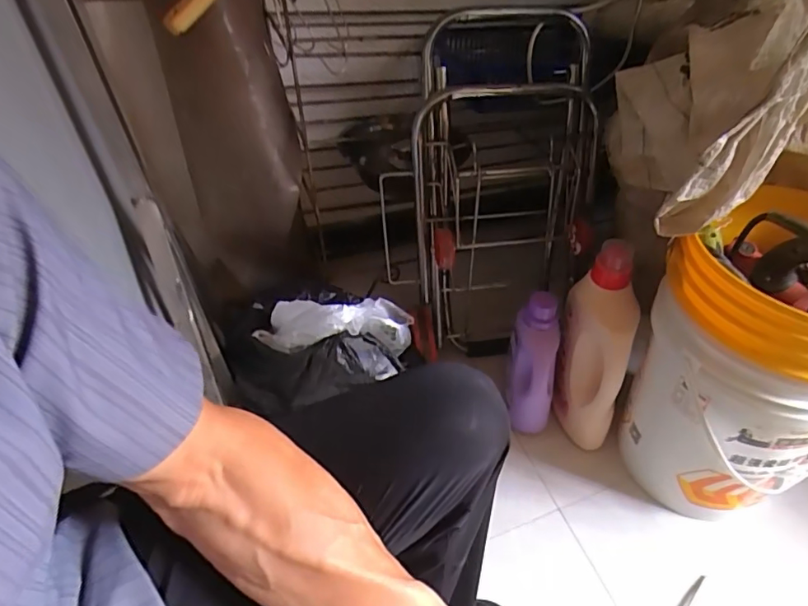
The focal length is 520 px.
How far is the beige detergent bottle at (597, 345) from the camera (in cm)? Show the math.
Edges: (623, 239), (573, 443)
Actual span ≈ 35.2 cm
Span in pixels = sqrt((623 - 573)^2 + (443 - 239)^2) = 210 px
Distance from the camera = focal length * actual span / span in pixels = 520 * 35.2 / 210 = 87.2 cm
